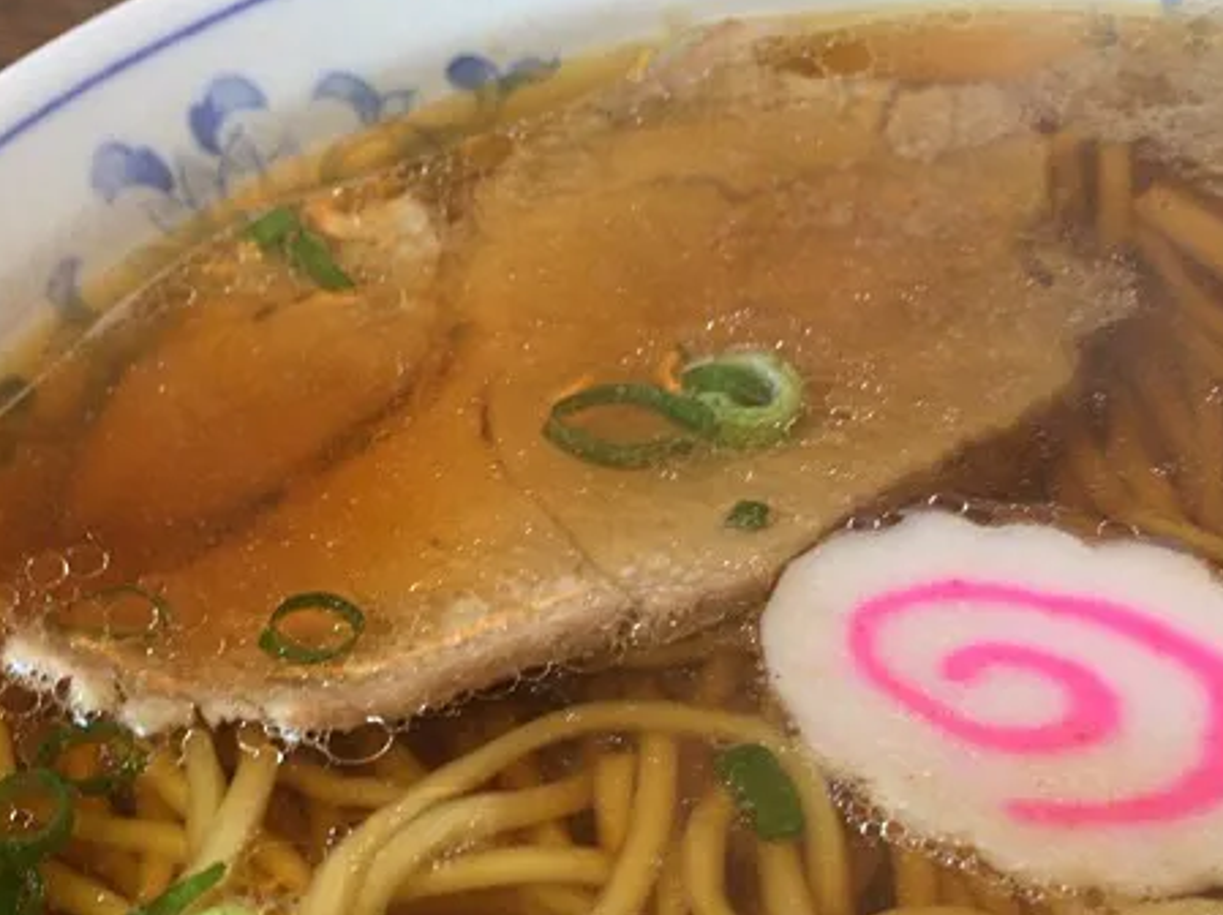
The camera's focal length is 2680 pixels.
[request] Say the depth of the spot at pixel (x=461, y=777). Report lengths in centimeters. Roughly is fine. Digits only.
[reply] 20
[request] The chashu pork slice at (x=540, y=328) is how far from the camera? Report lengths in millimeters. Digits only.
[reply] 224
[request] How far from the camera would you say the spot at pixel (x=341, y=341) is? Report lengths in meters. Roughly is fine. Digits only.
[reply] 0.22
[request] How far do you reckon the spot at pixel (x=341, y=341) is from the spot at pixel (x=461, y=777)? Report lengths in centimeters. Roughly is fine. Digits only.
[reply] 4
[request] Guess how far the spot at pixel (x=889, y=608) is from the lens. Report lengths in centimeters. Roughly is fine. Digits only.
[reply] 21
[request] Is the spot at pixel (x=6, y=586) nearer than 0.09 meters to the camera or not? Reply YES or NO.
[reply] NO
